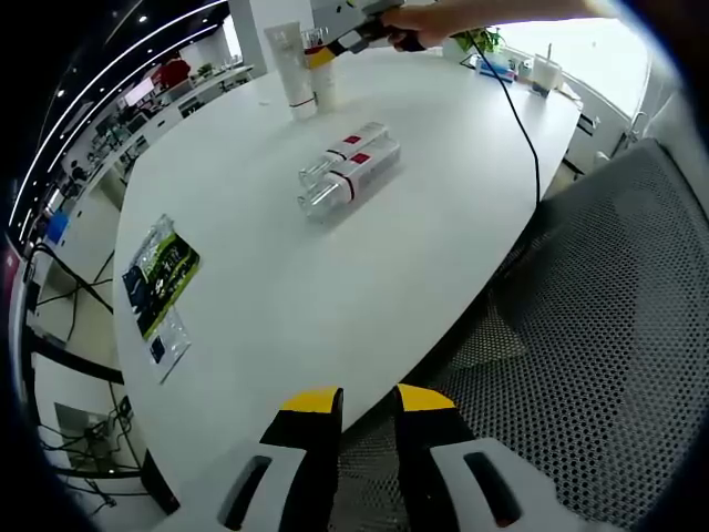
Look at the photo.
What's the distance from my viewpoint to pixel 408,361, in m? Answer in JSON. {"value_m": 0.145}
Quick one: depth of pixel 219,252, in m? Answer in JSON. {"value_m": 0.200}
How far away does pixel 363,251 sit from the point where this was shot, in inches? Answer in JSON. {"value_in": 7.3}
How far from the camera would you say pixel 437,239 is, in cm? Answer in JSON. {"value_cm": 18.6}
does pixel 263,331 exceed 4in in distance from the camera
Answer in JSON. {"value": true}
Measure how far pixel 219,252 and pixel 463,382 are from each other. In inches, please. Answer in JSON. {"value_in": 9.5}
